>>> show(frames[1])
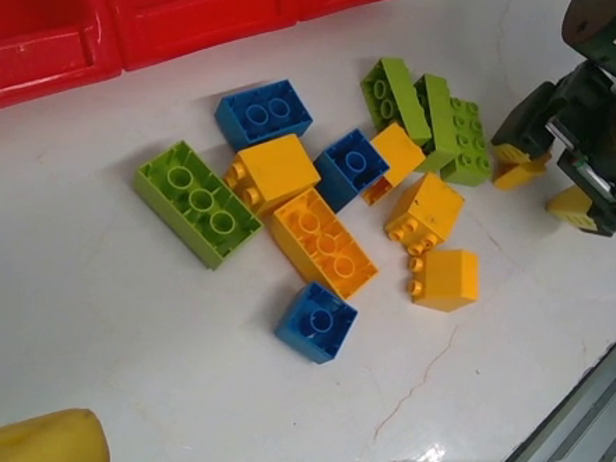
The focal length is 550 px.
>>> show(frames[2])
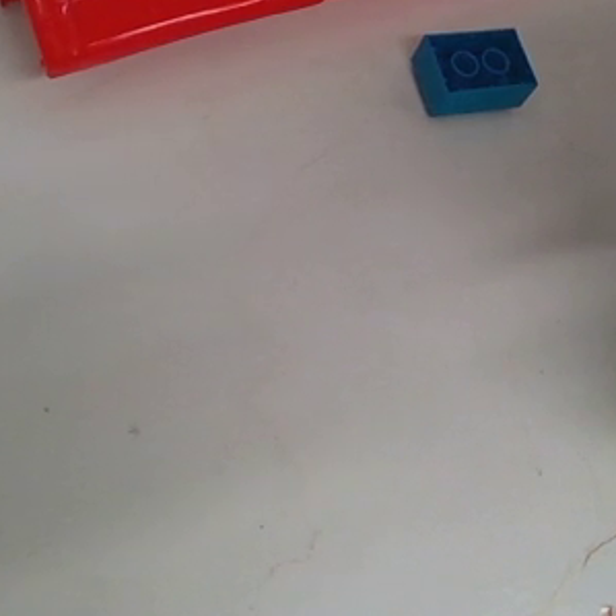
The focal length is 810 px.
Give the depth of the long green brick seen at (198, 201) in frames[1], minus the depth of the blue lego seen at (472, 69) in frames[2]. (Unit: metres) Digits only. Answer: -0.063
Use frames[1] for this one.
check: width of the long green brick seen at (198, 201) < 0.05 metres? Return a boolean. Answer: true
